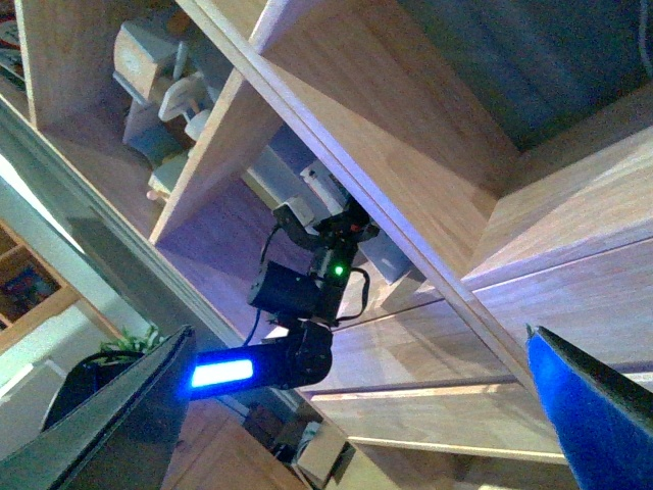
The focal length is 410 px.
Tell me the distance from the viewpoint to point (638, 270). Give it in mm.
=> approximately 330 mm
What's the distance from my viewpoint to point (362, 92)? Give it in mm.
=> approximately 472 mm
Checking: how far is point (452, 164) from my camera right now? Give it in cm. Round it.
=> approximately 52 cm
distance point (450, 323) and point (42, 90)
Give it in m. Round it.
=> approximately 0.81 m
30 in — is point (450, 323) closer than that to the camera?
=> yep
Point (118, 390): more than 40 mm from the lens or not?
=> yep
